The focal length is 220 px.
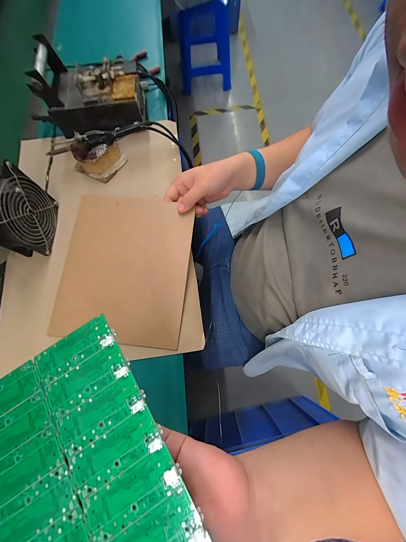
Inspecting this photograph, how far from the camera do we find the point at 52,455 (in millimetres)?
161

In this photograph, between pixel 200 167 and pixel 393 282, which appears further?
pixel 200 167

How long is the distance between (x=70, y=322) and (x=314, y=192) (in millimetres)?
422

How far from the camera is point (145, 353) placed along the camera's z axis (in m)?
0.355

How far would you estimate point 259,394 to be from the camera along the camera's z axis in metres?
1.018

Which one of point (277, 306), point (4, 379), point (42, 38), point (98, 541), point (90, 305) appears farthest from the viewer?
point (42, 38)

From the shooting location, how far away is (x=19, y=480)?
0.520 feet

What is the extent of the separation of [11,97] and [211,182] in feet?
1.398

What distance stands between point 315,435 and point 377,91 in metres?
0.371

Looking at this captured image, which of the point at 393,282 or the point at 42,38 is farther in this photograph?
the point at 42,38

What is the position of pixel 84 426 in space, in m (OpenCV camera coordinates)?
(-0.090, 0.118, 0.165)

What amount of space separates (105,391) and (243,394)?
3.328ft

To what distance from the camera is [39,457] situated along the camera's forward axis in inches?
6.36

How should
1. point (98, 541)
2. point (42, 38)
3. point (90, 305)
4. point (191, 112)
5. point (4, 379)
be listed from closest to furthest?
point (98, 541) → point (4, 379) → point (90, 305) → point (42, 38) → point (191, 112)

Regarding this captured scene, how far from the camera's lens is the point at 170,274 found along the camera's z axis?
38.5cm

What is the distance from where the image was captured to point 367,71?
0.223m

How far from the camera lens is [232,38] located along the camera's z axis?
1.396 metres

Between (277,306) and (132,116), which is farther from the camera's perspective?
(132,116)

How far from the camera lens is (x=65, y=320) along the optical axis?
0.372 meters

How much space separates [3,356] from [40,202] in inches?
10.72

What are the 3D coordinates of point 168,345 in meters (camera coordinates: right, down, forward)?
(-0.056, 0.122, 0.357)

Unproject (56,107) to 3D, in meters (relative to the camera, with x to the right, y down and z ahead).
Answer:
(-0.292, -0.325, 0.434)

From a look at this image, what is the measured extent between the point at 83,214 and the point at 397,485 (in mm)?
563
